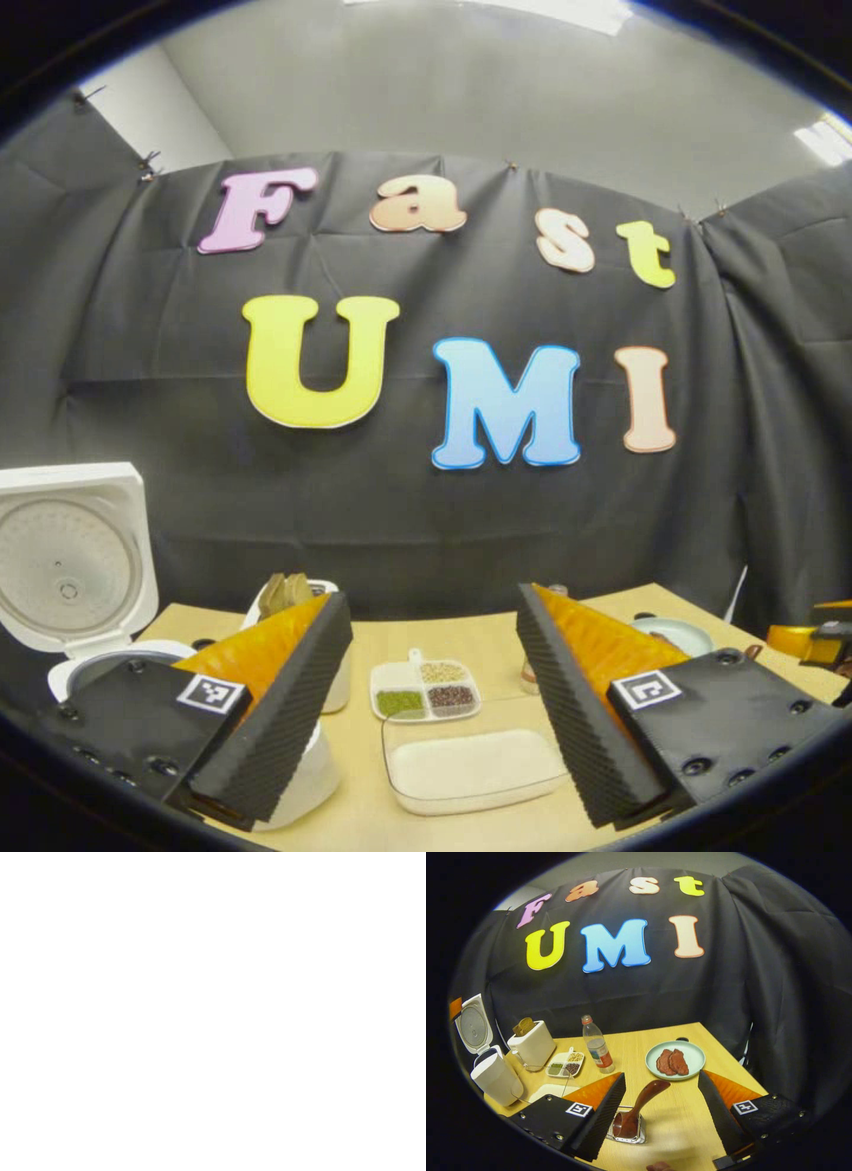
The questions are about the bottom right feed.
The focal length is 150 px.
Q: Need to know the nearer one: the plastic bottle near (596, 1044) or point (561, 1055). Use a full sentence.
A: Looking at the plastic bottle near (596, 1044) and point (561, 1055), the camera sits closer to the plastic bottle near (596, 1044).
Q: So how far away from us is point (628, 1000) in this picture? Tell me briefly.
A: The picture puts point (628, 1000) at a depth of 80.9 centimetres.
Q: Let me know the depth of point (648, 911). Use a full sentence.
A: The estimated depth of point (648, 911) from the camera is 65.9 centimetres.
